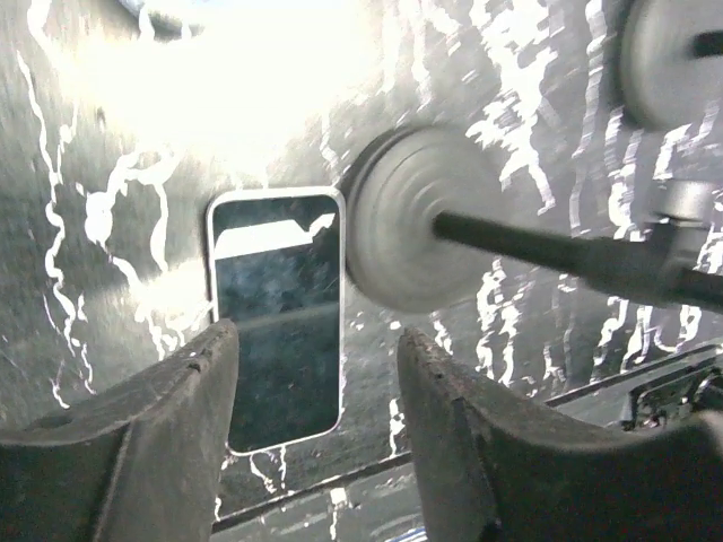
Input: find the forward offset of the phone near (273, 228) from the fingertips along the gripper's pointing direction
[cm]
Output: Approximately 9.7cm.
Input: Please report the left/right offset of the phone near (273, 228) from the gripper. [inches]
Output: 0.9in left.
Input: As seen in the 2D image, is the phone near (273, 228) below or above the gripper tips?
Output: Above.
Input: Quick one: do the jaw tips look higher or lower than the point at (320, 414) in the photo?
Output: Higher.
